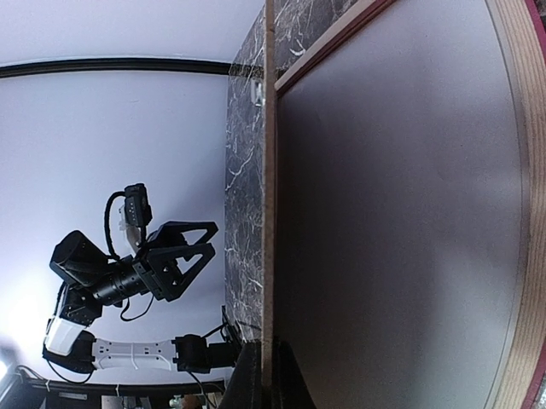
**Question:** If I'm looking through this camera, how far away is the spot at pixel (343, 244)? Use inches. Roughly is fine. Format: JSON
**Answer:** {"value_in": 10}

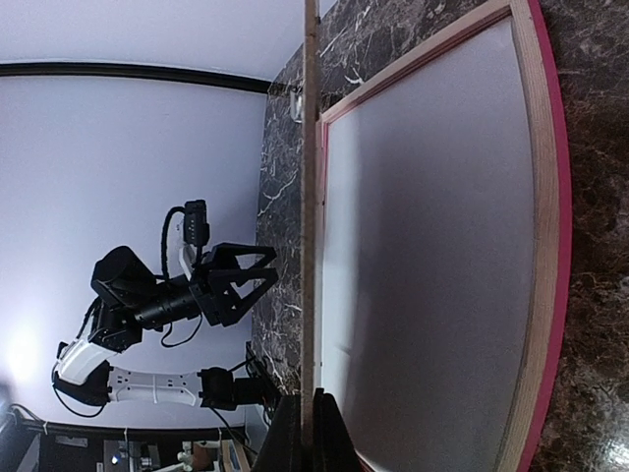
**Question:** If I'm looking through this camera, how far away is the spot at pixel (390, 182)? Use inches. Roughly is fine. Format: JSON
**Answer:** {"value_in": 13}

